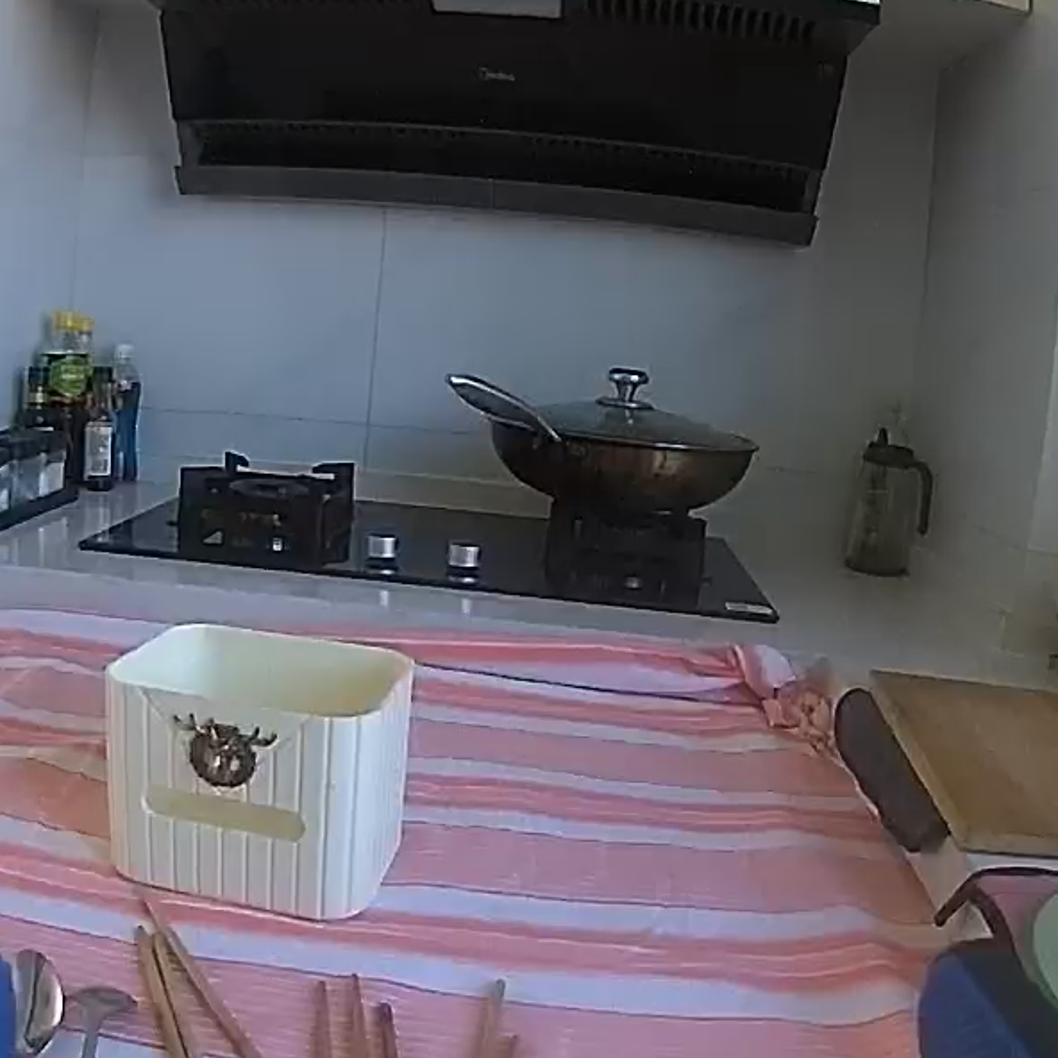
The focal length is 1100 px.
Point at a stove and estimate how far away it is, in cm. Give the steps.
Position in the image: (297, 520)
Endpoints: (172, 502), (742, 563)
Apparent size = √((742 − 172)² + (563 − 502)²) = 573 px
Real size ≈ 70.6 cm
Depth = focal length × real size ÷ apparent size = 1100 × 70.6 ÷ 573 = 135.5 cm
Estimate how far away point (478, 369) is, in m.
1.558
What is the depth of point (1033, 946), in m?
0.474
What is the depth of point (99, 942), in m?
0.553
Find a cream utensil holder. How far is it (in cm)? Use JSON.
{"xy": [258, 755], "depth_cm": 58.1}
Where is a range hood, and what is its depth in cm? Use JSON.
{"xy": [485, 68], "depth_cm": 128.0}
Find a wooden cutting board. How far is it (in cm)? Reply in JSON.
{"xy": [1021, 771], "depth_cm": 69.1}
